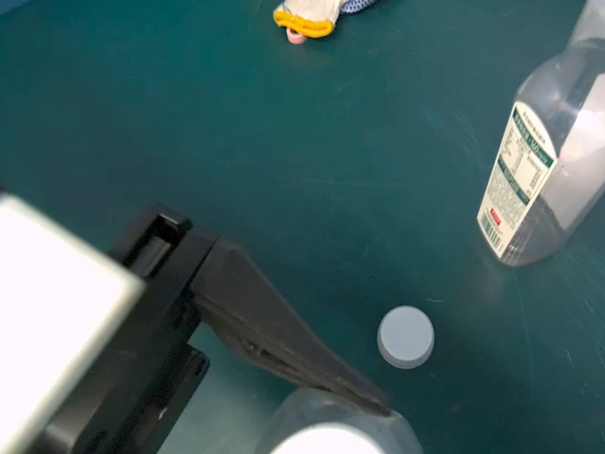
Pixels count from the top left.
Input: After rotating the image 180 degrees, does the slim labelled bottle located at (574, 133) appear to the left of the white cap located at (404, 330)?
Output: Yes.
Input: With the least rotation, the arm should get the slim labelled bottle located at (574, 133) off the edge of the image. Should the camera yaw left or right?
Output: Left.
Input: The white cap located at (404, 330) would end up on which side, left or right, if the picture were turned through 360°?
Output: Right.
